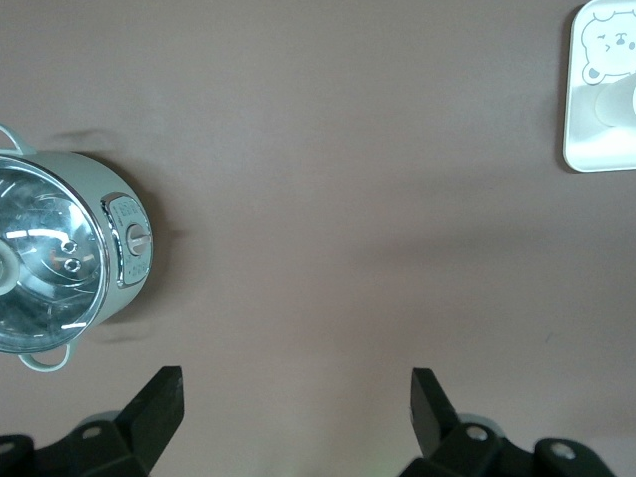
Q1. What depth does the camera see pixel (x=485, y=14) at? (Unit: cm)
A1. 51.2cm

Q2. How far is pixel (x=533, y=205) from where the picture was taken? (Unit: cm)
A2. 55.8cm

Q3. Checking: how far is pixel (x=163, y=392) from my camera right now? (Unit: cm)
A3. 13.4cm

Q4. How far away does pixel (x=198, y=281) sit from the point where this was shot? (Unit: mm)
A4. 593mm

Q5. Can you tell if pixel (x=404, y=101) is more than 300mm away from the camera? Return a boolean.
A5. true

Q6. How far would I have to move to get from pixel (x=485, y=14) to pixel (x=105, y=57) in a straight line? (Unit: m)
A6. 0.517m

